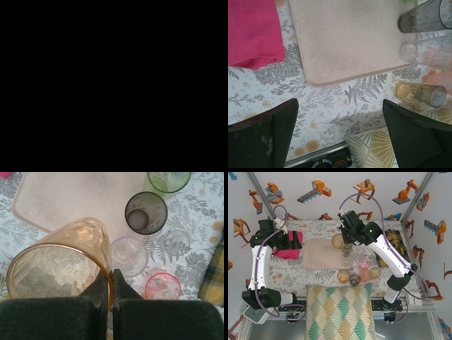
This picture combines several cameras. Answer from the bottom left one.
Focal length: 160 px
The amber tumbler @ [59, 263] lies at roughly 7.3 in from the camera.
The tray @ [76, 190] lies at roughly 17.5 in from the camera.
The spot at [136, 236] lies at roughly 17.7 in from the camera.
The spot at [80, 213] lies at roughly 17.8 in from the camera.
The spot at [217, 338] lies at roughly 1.2 in from the camera.
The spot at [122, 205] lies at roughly 17.5 in from the camera.
